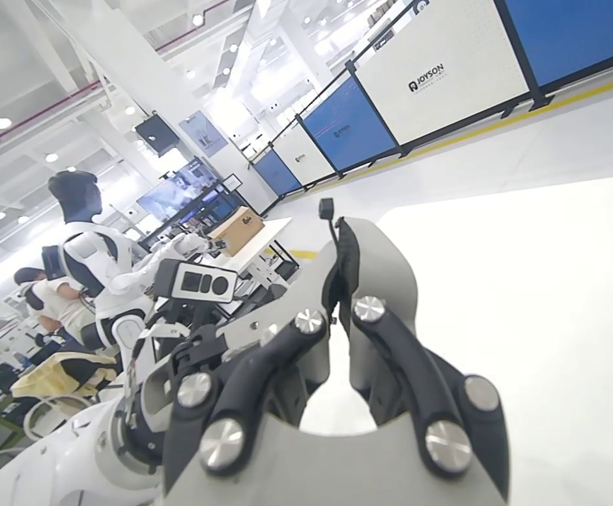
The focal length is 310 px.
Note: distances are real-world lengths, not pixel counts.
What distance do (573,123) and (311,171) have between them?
314.6cm

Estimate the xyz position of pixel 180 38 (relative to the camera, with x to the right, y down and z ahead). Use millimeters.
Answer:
(-2203, -3875, 5491)

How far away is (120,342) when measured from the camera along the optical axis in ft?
5.410

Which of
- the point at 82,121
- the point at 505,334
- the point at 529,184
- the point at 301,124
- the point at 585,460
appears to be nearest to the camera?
the point at 585,460

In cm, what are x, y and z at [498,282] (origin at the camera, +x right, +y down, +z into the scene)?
(24.4, 3.7, 33.9)

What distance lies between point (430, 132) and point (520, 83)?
32.56 inches

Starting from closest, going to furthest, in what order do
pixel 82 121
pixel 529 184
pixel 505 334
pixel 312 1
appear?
pixel 505 334, pixel 529 184, pixel 312 1, pixel 82 121

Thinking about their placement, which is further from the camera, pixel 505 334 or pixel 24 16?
pixel 24 16

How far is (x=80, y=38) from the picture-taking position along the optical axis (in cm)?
427.7

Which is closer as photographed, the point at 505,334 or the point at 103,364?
the point at 505,334

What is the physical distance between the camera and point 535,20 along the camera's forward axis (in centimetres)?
157.5

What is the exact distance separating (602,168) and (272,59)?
577.4 centimetres

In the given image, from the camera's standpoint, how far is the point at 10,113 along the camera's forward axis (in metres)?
4.765

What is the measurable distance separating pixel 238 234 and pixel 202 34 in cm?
561.2

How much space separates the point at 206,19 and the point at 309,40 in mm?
1954

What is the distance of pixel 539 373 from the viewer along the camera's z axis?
24.1 centimetres

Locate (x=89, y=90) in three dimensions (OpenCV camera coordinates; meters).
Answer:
(-3.558, -2.731, 5.325)

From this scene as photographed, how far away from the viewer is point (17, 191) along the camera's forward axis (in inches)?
202.19

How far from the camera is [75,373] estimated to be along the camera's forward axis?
2.319m

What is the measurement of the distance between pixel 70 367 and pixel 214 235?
4.987 ft

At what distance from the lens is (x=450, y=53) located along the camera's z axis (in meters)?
2.026

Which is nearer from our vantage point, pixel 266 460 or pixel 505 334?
pixel 266 460

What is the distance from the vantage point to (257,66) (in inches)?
220.41
